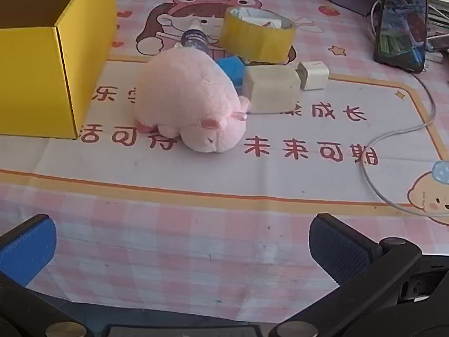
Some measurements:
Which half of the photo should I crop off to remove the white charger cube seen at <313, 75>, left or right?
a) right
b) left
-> a
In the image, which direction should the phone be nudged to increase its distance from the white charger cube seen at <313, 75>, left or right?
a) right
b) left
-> a
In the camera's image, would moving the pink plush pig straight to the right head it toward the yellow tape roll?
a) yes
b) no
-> a
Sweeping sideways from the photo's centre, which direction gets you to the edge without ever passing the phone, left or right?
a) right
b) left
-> b
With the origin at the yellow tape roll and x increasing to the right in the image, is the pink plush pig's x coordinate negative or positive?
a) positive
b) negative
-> b
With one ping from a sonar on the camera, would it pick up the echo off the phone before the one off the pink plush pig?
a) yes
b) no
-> b
